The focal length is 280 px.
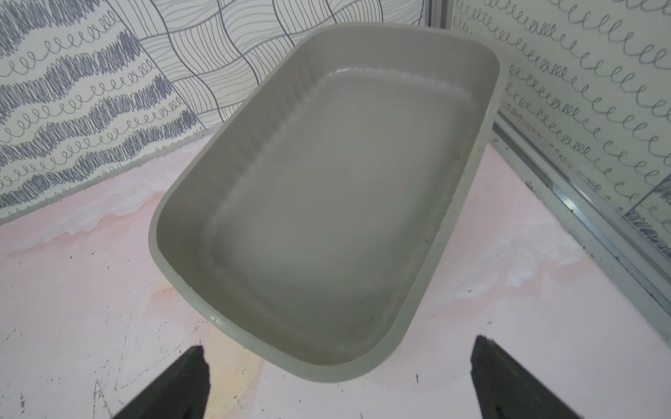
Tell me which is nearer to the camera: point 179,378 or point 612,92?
point 179,378

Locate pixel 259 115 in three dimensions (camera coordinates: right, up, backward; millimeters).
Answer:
(-93, 109, -344)

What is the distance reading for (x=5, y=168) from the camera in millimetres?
396

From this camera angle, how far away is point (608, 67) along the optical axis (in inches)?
9.21

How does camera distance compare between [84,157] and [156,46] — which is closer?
[156,46]

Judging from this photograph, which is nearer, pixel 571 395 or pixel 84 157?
pixel 571 395

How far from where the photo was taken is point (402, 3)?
16.12 inches

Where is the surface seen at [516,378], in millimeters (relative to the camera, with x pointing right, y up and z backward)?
(48, -41, -75)

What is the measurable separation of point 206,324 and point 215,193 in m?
0.130

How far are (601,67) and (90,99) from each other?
0.568m

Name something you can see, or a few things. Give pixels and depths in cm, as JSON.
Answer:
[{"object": "empty storage box", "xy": [332, 213], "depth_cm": 30.5}]

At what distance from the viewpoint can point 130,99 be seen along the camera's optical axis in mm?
383

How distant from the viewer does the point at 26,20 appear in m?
0.293

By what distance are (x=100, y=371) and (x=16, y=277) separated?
0.209 m

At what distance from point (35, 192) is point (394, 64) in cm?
56.9

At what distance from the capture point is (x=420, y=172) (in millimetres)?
305

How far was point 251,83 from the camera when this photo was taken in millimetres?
421

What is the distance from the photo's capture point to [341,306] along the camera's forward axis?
0.840ft
